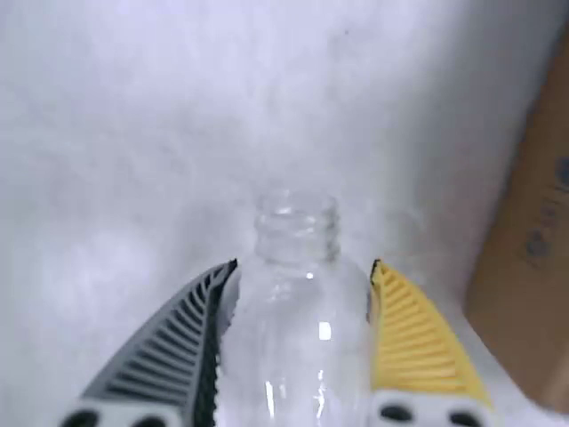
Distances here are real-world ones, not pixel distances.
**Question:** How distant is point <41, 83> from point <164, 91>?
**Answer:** approximately 3.9 cm

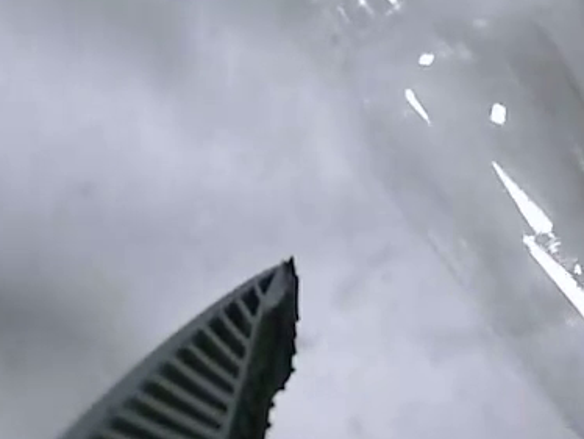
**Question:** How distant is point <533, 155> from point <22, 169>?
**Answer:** approximately 11.5 cm

